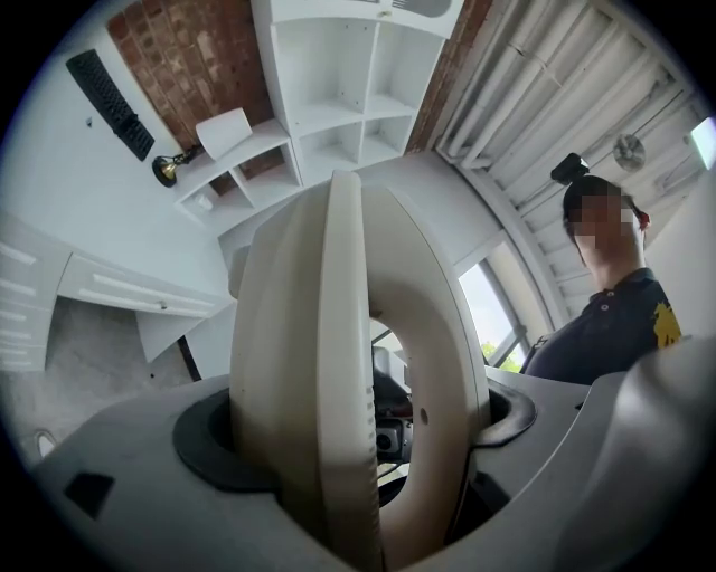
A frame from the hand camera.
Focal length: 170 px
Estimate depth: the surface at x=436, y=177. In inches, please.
52.8 inches

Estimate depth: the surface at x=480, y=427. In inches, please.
2.2 inches

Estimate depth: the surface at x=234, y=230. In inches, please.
41.6 inches

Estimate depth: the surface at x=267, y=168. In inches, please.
30.6 inches

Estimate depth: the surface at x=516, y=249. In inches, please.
50.1 inches

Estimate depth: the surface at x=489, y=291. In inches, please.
60.7 inches

